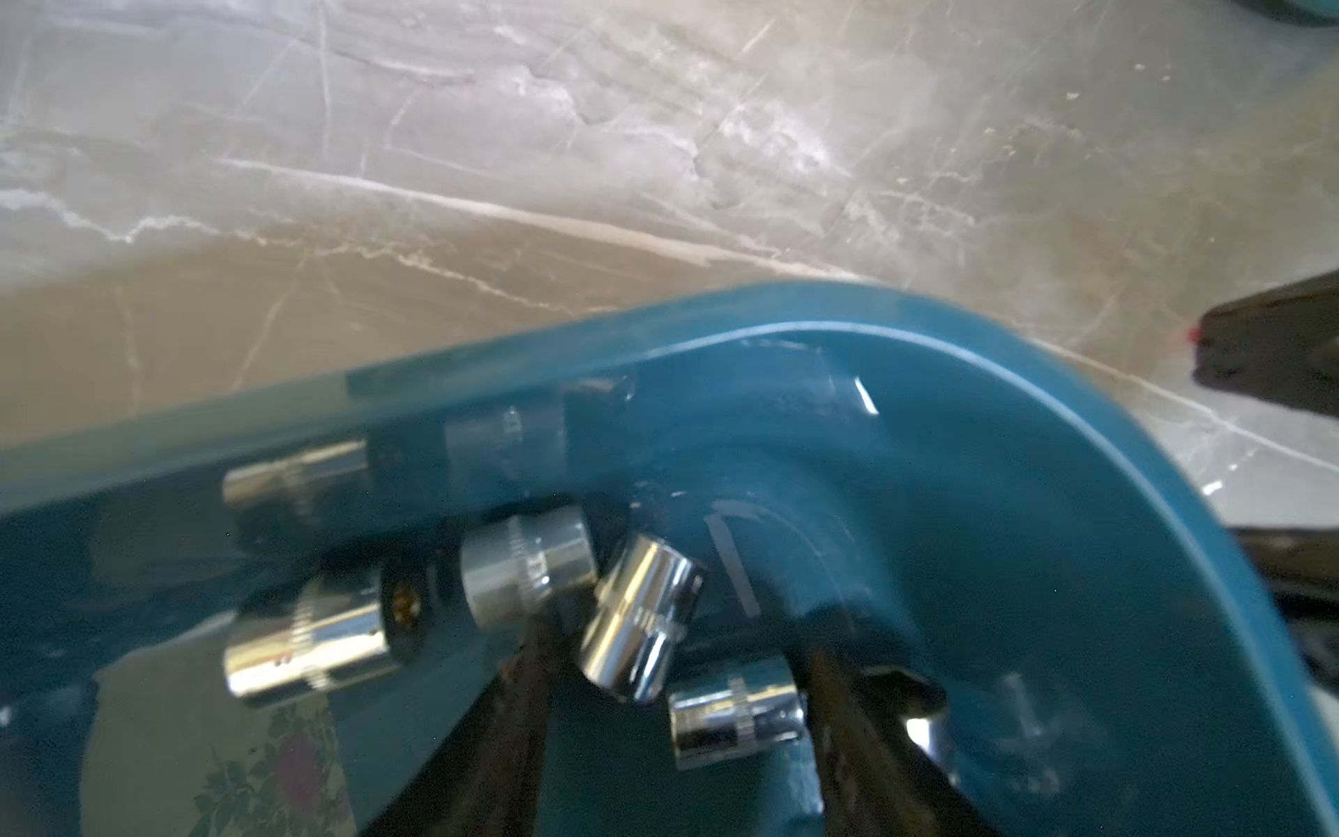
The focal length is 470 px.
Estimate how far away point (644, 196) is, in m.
0.116
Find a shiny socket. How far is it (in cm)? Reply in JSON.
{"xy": [648, 588], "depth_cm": 8.7}
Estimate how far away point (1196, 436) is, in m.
0.122
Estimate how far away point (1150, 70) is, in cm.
14.1
